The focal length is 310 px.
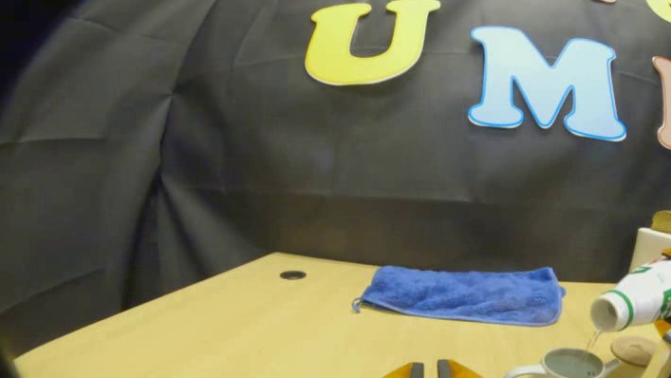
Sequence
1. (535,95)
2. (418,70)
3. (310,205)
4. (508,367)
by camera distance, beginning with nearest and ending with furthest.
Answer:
1. (508,367)
2. (535,95)
3. (418,70)
4. (310,205)

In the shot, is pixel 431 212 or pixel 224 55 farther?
pixel 224 55

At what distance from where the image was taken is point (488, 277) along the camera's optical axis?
1.694ft

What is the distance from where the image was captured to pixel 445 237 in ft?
2.179

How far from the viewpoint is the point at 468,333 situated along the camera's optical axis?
364mm

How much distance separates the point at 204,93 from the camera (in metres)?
0.843

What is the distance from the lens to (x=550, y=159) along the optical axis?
0.564 metres

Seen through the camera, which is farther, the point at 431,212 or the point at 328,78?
the point at 328,78

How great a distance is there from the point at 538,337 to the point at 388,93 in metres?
0.656

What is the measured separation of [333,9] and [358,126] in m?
0.444

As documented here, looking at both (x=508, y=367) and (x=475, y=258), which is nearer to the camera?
(x=508, y=367)

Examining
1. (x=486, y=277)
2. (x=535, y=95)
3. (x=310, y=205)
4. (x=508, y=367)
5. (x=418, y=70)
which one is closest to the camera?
(x=508, y=367)

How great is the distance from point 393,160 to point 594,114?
1.680 ft

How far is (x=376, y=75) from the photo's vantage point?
0.702 metres

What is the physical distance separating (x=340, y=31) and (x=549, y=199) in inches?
28.63

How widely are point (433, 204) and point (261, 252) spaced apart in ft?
1.657

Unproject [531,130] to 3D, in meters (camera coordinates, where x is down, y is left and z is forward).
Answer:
(-0.169, -0.427, 0.582)

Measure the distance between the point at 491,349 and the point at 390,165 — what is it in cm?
49.9

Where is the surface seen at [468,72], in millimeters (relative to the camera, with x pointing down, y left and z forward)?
(-331, -290, 642)

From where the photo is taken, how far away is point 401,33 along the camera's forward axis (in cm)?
69.5

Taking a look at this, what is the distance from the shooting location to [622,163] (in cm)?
49.0

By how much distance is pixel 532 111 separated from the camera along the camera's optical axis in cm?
58.1

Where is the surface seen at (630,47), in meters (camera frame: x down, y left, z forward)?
(-0.521, -0.738, 0.461)
